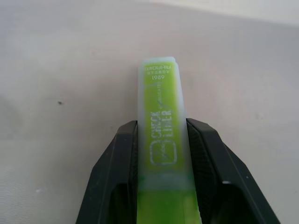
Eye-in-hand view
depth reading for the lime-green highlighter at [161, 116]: 0.09 m
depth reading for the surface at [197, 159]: 0.07 m
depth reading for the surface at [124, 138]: 0.07 m
